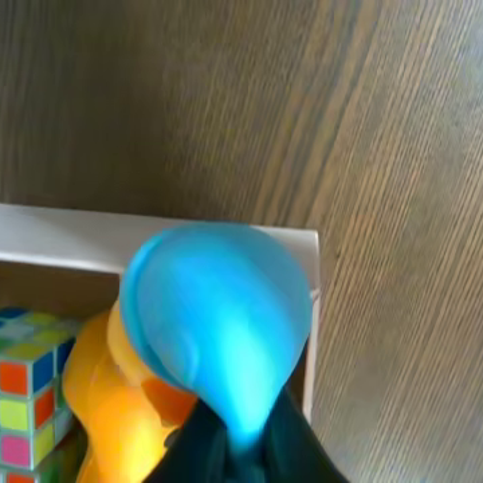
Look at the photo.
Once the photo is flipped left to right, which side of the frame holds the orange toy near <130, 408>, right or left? Right.
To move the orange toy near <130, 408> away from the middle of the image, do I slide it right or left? Left.
